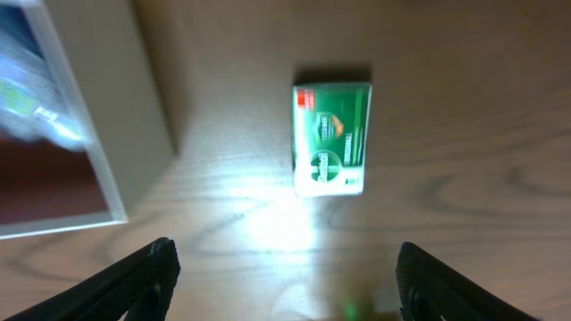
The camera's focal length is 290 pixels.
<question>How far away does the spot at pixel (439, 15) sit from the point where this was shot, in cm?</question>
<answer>20.4 cm.</answer>
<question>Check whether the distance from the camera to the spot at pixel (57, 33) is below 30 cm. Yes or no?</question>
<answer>Yes.</answer>
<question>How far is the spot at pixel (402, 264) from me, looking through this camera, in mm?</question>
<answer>91 mm.</answer>
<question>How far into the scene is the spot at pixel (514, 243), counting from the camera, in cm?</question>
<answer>28.2 cm.</answer>
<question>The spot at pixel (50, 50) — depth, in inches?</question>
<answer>5.3 in.</answer>
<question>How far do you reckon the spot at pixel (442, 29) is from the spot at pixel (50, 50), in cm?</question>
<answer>24.1 cm.</answer>
